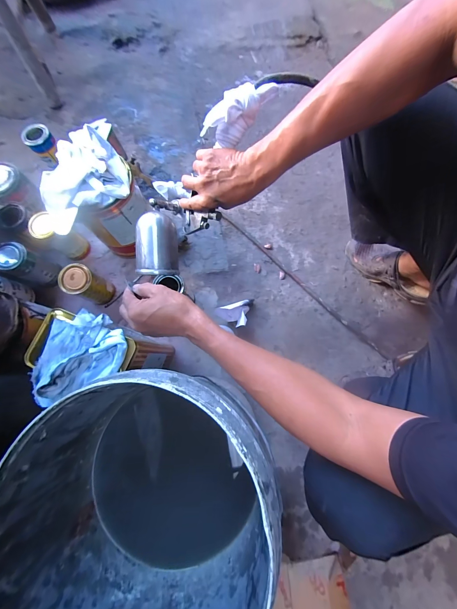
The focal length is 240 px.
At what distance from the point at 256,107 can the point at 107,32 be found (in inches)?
40.74

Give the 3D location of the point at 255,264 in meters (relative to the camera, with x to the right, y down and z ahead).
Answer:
(0.082, -0.118, 0.690)

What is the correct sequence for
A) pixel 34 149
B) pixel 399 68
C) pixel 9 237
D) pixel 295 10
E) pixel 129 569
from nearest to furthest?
pixel 399 68 < pixel 129 569 < pixel 9 237 < pixel 34 149 < pixel 295 10

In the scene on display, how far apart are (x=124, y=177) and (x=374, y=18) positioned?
4.364 feet

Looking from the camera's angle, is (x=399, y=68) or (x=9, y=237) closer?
(x=399, y=68)

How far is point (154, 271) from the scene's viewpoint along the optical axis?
426mm

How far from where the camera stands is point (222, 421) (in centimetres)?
24.1

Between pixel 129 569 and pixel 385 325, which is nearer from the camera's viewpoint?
pixel 129 569

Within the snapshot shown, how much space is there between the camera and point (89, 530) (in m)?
0.358

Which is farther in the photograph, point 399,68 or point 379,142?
point 379,142

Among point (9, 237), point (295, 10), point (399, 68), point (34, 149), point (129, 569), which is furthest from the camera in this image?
point (295, 10)

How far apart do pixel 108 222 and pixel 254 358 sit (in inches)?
17.86

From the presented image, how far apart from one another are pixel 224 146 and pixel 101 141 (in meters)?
0.301

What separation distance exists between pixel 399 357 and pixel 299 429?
1.570 feet

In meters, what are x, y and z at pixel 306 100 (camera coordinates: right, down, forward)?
(0.103, -0.264, 0.308)

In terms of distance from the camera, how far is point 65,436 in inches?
12.93

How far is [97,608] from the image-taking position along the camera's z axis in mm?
294

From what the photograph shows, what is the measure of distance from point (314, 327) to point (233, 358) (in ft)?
1.285

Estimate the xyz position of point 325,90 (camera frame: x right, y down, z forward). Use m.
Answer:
(0.119, -0.261, 0.289)

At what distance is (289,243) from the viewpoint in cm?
71.1

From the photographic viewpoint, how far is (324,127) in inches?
12.07

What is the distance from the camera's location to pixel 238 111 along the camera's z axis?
0.343m

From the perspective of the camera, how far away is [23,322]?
46.5 centimetres
